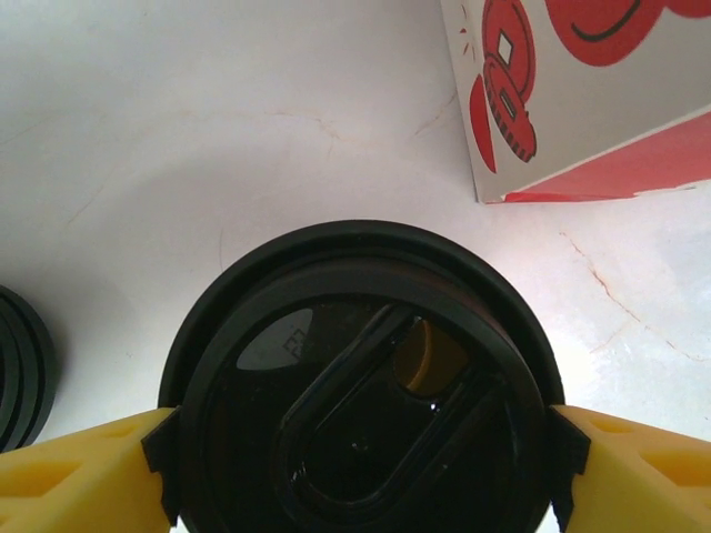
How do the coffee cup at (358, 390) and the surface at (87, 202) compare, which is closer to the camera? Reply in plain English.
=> Comparing how far the coffee cup at (358, 390) and the surface at (87, 202) are from the camera, the nearer is the coffee cup at (358, 390).
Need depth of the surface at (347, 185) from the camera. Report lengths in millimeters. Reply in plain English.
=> The surface at (347, 185) sits 202 mm from the camera.
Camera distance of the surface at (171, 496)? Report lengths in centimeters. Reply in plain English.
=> The range from the camera to the surface at (171, 496) is 8.6 cm.
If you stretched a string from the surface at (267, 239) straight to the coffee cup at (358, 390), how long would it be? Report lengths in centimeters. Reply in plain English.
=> As the crow flies, the surface at (267, 239) to the coffee cup at (358, 390) is 12.7 cm.
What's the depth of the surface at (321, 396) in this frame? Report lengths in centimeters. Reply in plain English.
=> The depth of the surface at (321, 396) is 8.6 cm.
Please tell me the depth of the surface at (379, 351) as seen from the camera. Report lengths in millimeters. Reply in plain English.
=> From the lens, the surface at (379, 351) is about 86 mm away.
